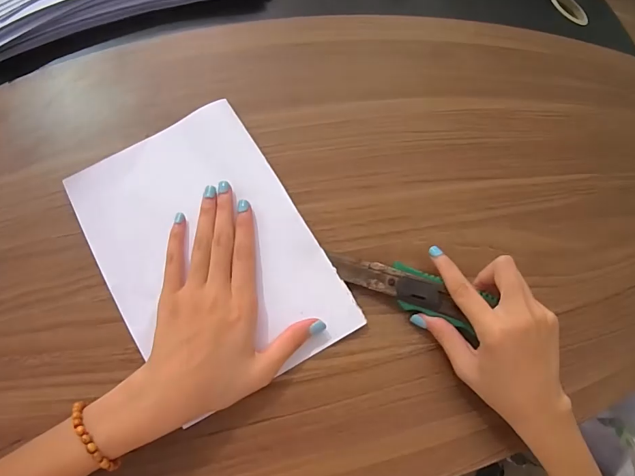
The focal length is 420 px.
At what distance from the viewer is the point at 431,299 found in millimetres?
287

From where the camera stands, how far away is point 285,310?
0.289 metres

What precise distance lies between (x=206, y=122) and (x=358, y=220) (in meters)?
0.143

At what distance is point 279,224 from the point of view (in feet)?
0.995

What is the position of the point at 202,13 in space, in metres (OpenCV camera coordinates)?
(-0.108, -0.229, 0.369)

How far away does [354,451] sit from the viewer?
0.885 feet

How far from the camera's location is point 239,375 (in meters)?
0.252

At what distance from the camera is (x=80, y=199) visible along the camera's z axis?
29.1 centimetres

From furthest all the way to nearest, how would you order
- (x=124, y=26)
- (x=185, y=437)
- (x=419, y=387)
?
(x=124, y=26), (x=419, y=387), (x=185, y=437)

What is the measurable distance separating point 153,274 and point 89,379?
9.0 centimetres

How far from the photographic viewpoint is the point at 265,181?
1.025 ft

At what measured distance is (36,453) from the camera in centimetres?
19.7

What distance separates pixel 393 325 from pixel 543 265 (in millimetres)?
153

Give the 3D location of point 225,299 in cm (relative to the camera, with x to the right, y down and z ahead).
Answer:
(-6.0, 3.9, 27.0)

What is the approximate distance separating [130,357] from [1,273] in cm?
13.4

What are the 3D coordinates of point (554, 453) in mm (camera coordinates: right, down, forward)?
(174, 145, 238)

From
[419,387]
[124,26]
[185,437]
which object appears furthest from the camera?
[124,26]

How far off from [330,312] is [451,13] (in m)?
0.434

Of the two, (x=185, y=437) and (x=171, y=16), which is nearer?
(x=185, y=437)

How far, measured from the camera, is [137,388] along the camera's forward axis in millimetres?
230

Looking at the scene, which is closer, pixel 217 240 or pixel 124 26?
pixel 217 240

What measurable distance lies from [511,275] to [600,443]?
542mm
